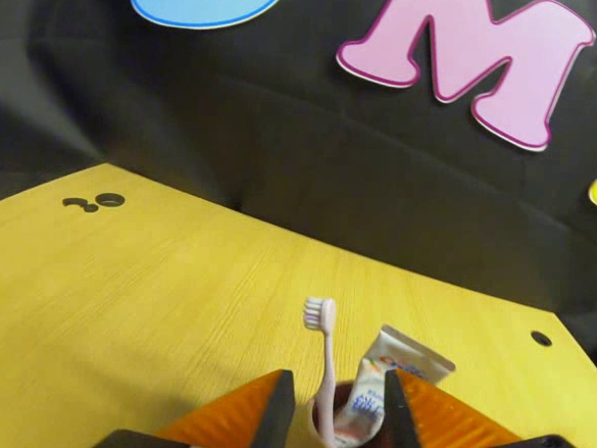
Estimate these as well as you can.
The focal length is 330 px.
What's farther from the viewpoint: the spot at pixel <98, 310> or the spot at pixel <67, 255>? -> The spot at pixel <67, 255>.
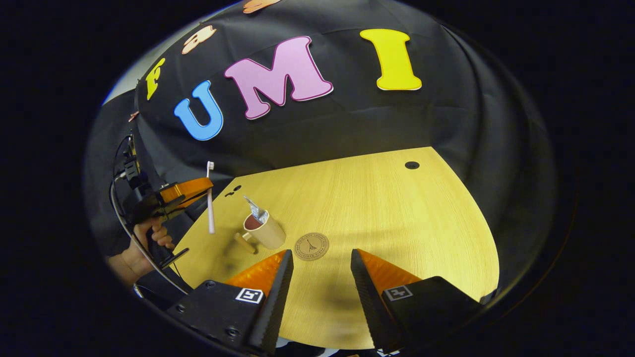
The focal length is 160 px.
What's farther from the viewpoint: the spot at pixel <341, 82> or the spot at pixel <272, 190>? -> The spot at pixel <272, 190>.
